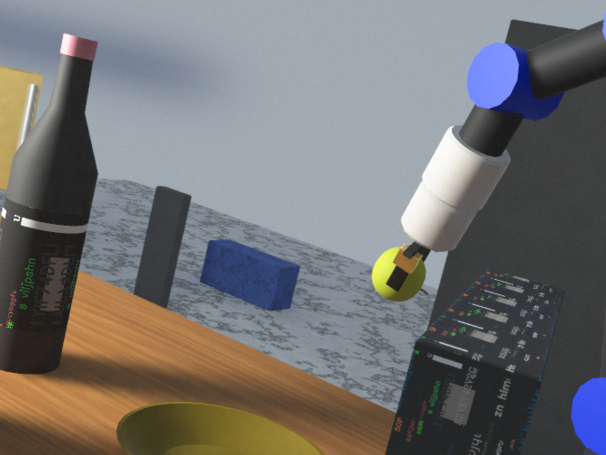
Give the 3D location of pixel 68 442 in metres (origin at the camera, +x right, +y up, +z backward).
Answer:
(-0.180, -0.165, -0.680)

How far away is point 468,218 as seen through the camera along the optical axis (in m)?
0.910

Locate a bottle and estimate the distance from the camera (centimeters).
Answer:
[42,227], 76.7 centimeters

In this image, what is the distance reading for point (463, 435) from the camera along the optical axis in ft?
1.262

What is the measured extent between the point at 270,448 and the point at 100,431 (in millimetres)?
140

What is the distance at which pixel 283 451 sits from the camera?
0.730 metres

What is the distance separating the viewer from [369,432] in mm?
858

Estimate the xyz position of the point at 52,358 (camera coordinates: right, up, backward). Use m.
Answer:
(-0.229, -0.120, -0.808)

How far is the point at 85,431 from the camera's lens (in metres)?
0.705

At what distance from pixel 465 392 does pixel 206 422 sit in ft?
1.323

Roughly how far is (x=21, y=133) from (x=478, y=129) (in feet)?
5.763

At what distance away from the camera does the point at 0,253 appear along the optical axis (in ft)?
2.560

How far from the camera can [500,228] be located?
2847 mm

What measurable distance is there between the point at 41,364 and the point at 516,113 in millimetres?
499

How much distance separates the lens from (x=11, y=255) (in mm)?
773
